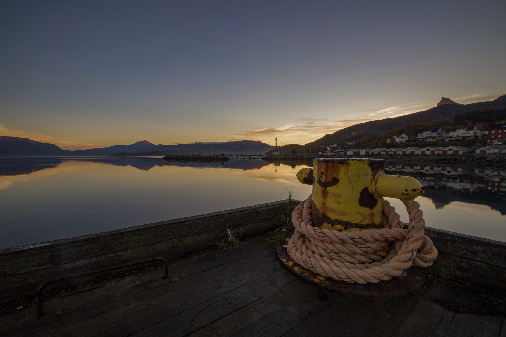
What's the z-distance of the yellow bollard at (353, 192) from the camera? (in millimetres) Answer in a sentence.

The yellow bollard at (353, 192) is at a depth of 1043 mm.

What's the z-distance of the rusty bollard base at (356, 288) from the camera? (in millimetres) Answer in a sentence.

The rusty bollard base at (356, 288) is at a depth of 979 mm.

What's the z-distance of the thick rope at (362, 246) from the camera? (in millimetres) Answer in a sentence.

The thick rope at (362, 246) is at a depth of 1022 mm.

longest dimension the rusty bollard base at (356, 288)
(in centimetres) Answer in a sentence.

The overall length of the rusty bollard base at (356, 288) works out to 57.6 cm.

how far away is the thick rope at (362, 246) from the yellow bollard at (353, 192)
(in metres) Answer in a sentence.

Taking depth into account, the yellow bollard at (353, 192) and the thick rope at (362, 246) are 0.226 m apart.

